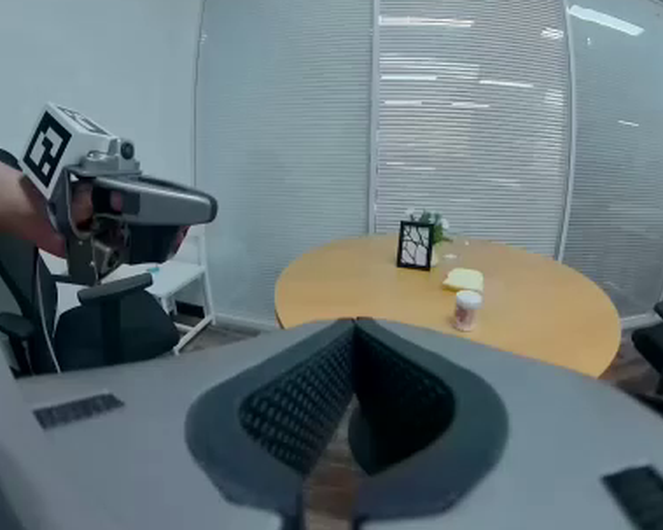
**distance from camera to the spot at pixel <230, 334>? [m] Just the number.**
1.77

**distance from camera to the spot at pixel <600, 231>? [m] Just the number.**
1.13

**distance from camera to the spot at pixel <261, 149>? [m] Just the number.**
1.36

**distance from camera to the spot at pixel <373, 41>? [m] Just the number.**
1.03

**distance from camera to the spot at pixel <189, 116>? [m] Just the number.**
1.36

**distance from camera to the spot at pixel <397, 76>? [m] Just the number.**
1.08

